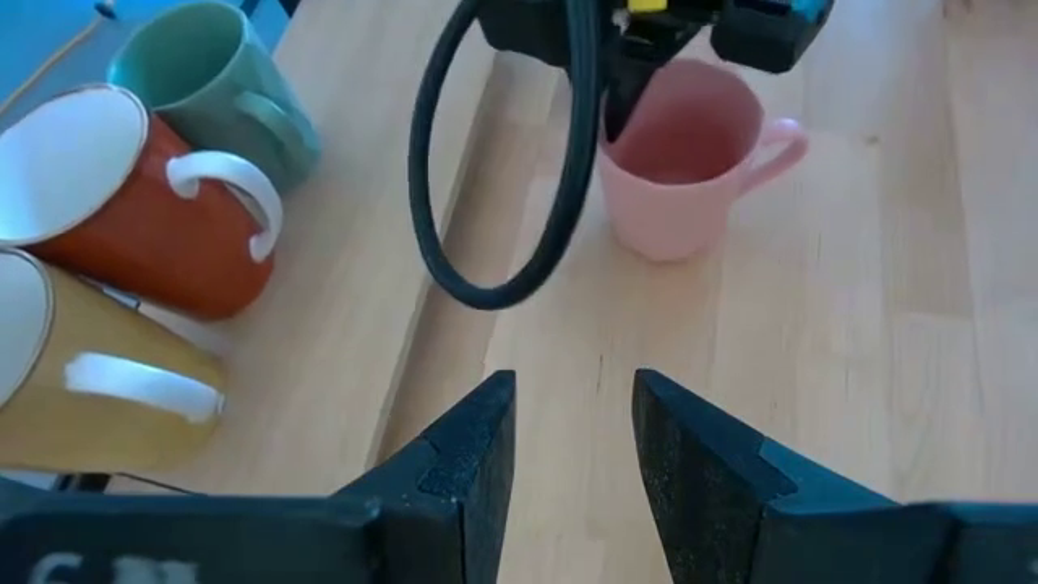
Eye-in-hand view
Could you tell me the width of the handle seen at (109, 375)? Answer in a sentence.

Side to side, the width of the handle seen at (109, 375) is about 15 millimetres.

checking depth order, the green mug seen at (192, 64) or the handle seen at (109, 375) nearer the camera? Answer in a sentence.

Of the green mug seen at (192, 64) and the handle seen at (109, 375), the shallower in depth is the handle.

